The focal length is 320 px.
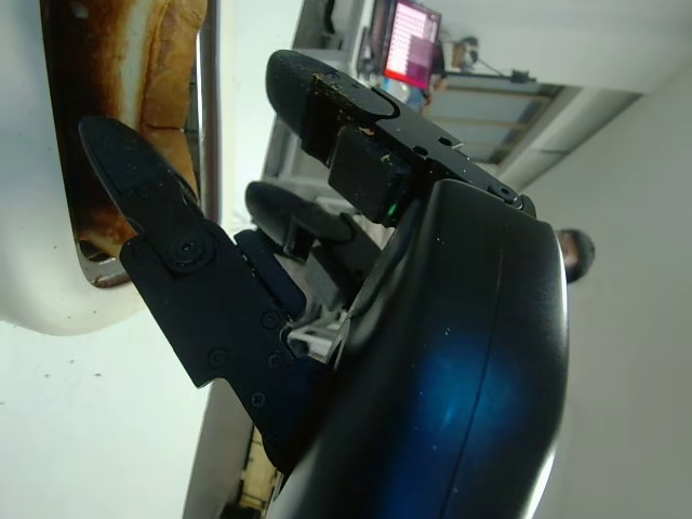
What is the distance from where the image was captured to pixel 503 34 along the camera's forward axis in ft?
9.722

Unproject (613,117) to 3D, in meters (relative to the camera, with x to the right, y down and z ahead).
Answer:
(3.131, -1.530, 3.574)

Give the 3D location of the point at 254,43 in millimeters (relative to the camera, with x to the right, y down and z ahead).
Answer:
(-115, -302, 466)

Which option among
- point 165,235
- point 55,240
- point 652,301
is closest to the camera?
point 165,235

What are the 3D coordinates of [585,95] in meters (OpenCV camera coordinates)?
(2.664, -1.677, 3.394)

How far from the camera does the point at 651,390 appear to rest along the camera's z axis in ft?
7.372

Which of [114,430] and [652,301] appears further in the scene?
[652,301]

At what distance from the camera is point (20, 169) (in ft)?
0.301

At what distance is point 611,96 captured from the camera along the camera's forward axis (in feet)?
11.031

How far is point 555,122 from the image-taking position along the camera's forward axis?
147.96 inches

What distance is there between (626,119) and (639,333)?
231.3 cm

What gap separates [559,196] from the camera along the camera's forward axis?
152.16 inches

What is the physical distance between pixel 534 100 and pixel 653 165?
148.9 cm

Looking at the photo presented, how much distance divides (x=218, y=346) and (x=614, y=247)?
152.29 inches

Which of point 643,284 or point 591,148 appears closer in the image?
point 643,284

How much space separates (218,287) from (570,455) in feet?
11.866

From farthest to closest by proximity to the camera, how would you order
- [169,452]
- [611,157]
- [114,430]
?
[611,157] → [169,452] → [114,430]

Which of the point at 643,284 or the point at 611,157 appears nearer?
the point at 643,284

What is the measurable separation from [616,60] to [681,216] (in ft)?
5.316

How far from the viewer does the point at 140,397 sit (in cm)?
38.3

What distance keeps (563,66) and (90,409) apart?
4.245 metres

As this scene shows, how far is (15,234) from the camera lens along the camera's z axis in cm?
9.5

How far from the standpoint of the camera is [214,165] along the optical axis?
0.589 ft
